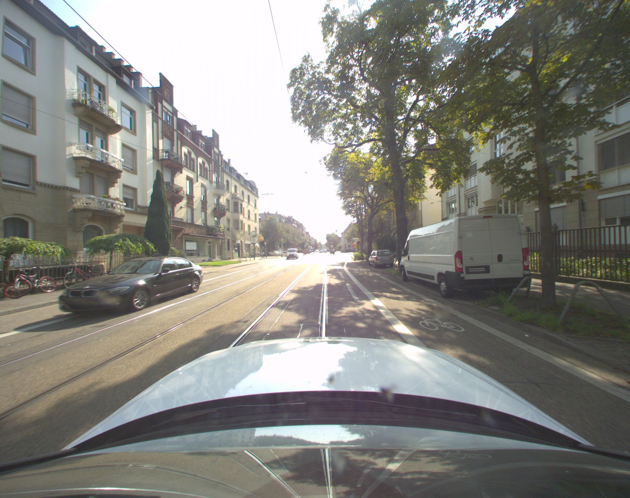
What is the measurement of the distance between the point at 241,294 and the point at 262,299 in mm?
1446

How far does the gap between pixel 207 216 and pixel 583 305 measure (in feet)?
122

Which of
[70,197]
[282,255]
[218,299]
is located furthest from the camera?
[282,255]

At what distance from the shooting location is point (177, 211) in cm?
2734

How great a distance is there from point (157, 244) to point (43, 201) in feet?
21.3

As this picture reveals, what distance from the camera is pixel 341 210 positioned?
3379 cm

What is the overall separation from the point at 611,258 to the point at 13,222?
27639 millimetres

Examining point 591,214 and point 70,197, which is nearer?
point 591,214

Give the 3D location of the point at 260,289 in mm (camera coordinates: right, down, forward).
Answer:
(-2288, 1628, 9203)

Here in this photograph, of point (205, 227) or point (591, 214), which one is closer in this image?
point (591, 214)

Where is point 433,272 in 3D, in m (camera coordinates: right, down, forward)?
(3.99, 0.86, 8.25)

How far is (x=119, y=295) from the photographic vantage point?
6240mm

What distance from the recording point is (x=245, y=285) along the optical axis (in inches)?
421

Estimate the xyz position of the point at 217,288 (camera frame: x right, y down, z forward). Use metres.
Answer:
(-4.39, 1.71, 10.16)

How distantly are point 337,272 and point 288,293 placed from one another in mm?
7767

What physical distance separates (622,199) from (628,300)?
10.1 m

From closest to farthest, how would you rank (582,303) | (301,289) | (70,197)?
(582,303) → (301,289) → (70,197)

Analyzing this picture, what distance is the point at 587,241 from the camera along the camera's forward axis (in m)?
13.3

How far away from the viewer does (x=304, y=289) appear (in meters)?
8.98

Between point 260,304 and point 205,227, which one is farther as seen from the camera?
point 205,227

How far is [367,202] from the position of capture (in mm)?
29792

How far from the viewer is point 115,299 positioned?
6281 mm

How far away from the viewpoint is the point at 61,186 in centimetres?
1528
